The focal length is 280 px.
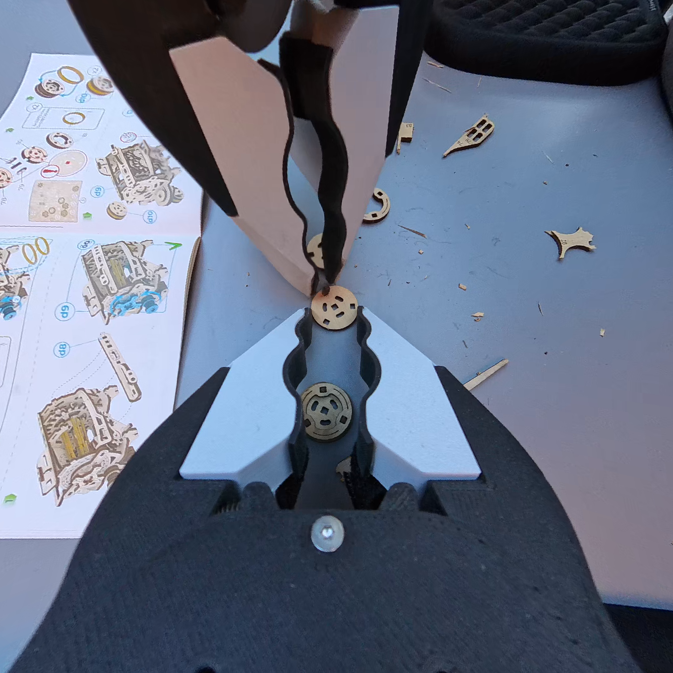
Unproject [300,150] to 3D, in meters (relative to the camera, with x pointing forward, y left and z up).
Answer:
(0.130, 0.016, 0.086)

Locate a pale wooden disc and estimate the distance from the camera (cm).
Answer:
(334, 307), 15.7 cm

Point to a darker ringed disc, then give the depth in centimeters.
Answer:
[325,411], 13.9 centimeters

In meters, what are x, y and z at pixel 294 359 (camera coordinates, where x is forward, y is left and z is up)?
(0.101, 0.015, -0.008)

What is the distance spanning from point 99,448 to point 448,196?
0.237 metres

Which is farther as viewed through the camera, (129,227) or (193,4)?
(129,227)

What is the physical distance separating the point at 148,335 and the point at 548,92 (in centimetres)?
31.7

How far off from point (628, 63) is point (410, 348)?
0.940 feet

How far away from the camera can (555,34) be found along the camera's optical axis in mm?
198

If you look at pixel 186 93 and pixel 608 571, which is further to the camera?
pixel 608 571

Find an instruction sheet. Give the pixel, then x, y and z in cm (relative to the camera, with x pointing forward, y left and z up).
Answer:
(91, 327), at (14.7, 12.7, 0.4)

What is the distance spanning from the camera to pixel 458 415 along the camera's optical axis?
77 mm

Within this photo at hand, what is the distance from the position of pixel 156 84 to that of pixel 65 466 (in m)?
0.159

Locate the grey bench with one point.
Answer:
(546,419)

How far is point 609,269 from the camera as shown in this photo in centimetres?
16.8

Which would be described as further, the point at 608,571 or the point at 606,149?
the point at 606,149

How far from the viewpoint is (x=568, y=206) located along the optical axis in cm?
18.0

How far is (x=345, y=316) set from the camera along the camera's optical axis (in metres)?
0.153

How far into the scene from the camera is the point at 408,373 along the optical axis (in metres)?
0.092

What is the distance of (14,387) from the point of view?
0.139m

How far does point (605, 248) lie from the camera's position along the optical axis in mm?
172
